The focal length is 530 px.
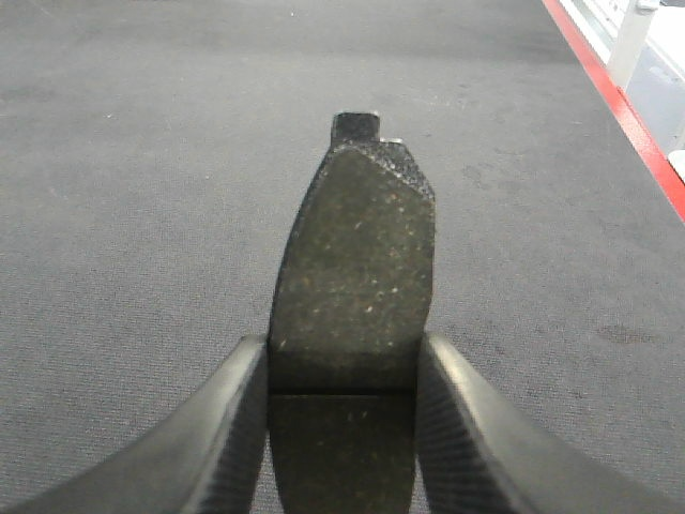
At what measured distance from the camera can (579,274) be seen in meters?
0.44

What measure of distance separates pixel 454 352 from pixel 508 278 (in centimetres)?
34.0

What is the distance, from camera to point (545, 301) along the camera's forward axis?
41.4 cm

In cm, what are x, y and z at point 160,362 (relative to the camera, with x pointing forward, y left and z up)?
(36.6, 12.5, -8.4)

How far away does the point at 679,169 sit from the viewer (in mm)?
596

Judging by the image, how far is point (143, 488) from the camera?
0.214 feet

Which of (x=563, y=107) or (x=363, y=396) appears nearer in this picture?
(x=363, y=396)

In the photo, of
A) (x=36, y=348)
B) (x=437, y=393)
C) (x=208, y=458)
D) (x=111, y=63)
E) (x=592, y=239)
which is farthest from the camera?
(x=111, y=63)

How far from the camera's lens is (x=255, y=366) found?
11.1 centimetres

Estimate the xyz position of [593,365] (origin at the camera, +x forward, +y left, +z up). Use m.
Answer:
(0.369, -0.174, -0.086)

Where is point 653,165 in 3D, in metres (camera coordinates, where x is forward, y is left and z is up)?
(0.570, -0.333, 0.081)

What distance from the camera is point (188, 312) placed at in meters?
0.40

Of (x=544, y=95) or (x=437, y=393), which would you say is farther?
(x=544, y=95)

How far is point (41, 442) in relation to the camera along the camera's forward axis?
0.32 metres

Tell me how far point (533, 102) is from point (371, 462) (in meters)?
0.65

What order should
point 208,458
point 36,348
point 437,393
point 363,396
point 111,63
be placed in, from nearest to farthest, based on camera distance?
point 208,458 < point 437,393 < point 363,396 < point 36,348 < point 111,63

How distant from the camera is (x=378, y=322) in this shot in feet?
0.40

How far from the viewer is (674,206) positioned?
0.51 m

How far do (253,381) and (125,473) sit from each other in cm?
3.9

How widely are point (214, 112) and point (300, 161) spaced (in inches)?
5.88

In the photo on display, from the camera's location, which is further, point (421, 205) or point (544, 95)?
point (544, 95)

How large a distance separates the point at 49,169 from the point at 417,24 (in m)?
0.62

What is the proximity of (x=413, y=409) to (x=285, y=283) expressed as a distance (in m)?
0.04
